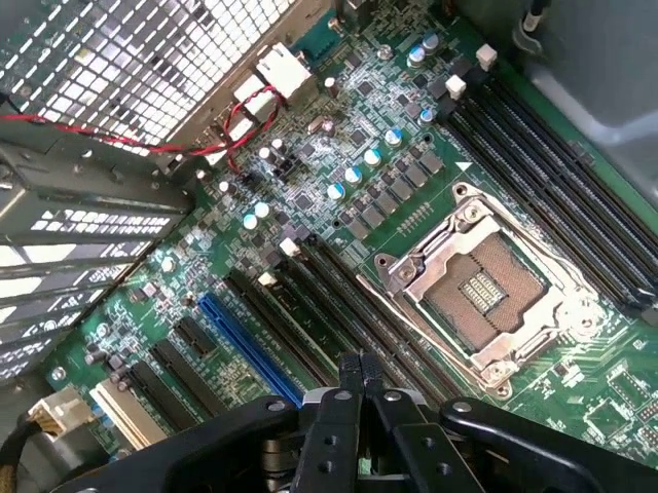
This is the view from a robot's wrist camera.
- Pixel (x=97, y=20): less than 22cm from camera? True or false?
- True
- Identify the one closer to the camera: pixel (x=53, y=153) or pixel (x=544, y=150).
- Pixel (x=53, y=153)
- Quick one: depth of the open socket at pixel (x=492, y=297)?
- 21cm
